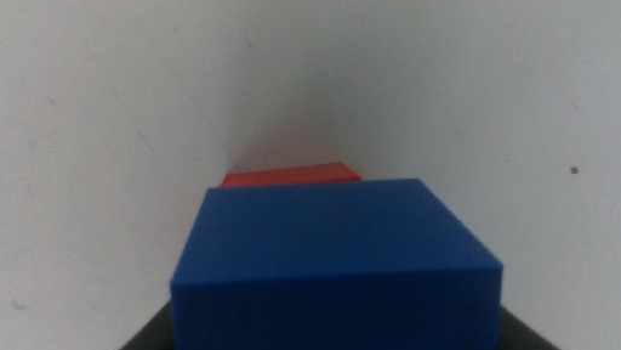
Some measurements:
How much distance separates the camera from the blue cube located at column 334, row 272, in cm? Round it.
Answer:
~9 centimeters
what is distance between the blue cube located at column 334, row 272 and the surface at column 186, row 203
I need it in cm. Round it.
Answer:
~15 centimeters
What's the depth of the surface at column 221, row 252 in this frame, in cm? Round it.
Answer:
~10 centimeters
